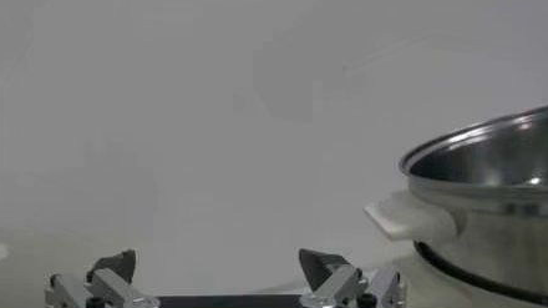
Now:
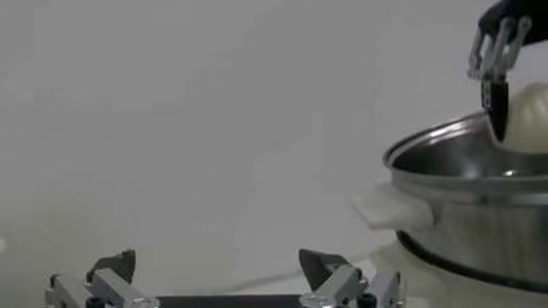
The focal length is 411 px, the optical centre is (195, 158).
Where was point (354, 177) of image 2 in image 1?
[365, 184]
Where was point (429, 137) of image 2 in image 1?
[448, 143]
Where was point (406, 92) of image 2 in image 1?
[419, 97]
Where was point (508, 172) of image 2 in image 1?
[533, 180]
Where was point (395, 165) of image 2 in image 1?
[412, 171]
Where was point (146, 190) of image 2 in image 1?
[151, 195]
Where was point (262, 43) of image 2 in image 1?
[270, 45]
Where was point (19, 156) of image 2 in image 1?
[22, 160]
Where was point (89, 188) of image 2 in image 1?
[93, 193]
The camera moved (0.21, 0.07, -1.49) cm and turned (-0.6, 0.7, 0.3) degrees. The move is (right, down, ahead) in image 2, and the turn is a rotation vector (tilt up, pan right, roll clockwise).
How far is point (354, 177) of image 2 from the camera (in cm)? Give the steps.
Same point in image 1: (365, 184)
Lens distortion: small
Without the rotation = (365, 184) rotated by (0.6, -0.7, -0.3) degrees = (359, 179)
Parallax in x = 359 - 354 = 5 px, too small to triangulate
Depth by eye ≈ 68.3 cm
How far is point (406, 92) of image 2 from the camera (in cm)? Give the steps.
Same point in image 1: (419, 97)
Lens distortion: small
Without the rotation = (419, 97) rotated by (0.6, -0.7, -0.3) degrees = (413, 92)
Parallax in x = 413 - 406 = 7 px, too small to triangulate
Depth by eye ≈ 65.1 cm
